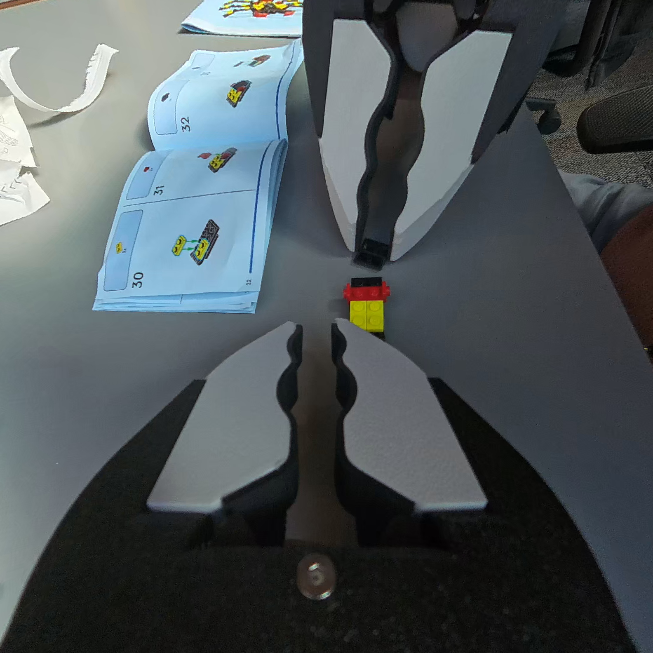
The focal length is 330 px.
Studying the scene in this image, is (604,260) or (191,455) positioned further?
(604,260)

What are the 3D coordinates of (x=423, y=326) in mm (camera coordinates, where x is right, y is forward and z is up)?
(48, 167, -1)

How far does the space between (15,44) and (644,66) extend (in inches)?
73.40

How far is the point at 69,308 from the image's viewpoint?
20.0 cm

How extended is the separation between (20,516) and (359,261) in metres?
0.207

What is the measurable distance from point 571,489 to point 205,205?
8.96 inches

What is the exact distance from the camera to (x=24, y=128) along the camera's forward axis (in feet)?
0.883

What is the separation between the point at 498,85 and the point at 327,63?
0.224 feet

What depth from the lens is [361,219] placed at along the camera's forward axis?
0.174 metres

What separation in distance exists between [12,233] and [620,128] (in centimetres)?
56.0

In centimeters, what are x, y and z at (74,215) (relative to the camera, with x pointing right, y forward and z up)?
(-17.9, 23.8, 7.7)

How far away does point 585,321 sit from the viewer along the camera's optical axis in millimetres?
158

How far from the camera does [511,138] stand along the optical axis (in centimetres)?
21.7

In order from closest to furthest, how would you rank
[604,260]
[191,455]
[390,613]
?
[390,613] → [191,455] → [604,260]

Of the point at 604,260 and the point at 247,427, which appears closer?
the point at 247,427

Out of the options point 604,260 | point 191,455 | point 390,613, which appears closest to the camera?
point 390,613

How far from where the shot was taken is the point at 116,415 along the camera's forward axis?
0.164m

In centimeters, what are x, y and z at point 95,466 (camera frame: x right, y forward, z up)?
(-11.1, 15.4, -6.9)

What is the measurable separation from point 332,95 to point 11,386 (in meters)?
0.225

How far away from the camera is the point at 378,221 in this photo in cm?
20.0

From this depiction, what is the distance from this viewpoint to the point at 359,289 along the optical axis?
0.167 m

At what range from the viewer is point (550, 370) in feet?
0.490

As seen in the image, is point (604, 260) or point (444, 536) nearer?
point (444, 536)
